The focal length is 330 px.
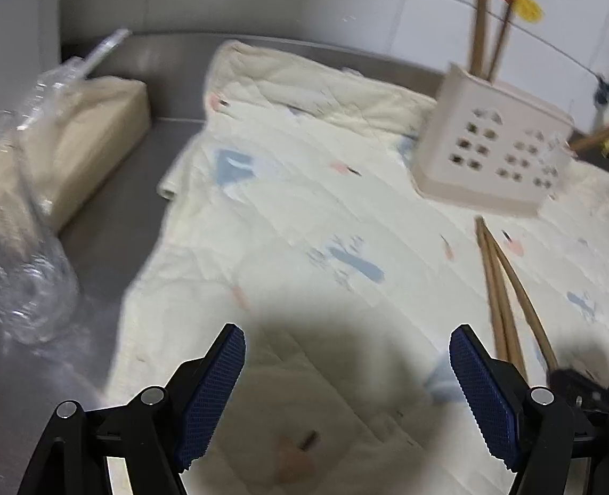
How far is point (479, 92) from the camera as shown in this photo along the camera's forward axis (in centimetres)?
24.8

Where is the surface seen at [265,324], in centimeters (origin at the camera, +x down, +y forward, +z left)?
(4.9, 20.5, 2.5)

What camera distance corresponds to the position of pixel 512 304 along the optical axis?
0.804ft

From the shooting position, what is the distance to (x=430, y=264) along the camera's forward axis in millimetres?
267

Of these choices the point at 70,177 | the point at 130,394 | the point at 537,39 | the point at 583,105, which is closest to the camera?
the point at 130,394

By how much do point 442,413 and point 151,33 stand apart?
0.500 m

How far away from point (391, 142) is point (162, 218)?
288 millimetres

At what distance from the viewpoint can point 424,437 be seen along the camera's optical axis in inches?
6.34

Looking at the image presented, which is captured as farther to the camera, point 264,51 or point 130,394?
point 264,51

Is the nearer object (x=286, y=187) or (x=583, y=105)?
(x=286, y=187)

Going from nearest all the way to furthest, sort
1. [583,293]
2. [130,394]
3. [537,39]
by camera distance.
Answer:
1. [130,394]
2. [583,293]
3. [537,39]

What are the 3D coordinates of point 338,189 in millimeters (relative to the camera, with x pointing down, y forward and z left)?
(-57, 319, -33)

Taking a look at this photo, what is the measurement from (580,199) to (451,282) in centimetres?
41.5

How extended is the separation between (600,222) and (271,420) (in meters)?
0.602

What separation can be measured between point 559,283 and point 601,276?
0.114m

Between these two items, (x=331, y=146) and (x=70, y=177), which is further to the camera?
(x=331, y=146)

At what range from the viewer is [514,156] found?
0.292 metres

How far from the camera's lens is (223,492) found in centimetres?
12.9

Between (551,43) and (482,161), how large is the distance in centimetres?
26.8

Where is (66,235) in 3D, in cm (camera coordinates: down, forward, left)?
(-1.0, 23.9, 21.6)

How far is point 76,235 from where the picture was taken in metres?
0.242

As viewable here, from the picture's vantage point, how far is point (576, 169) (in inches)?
16.25

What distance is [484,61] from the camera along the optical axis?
224 millimetres
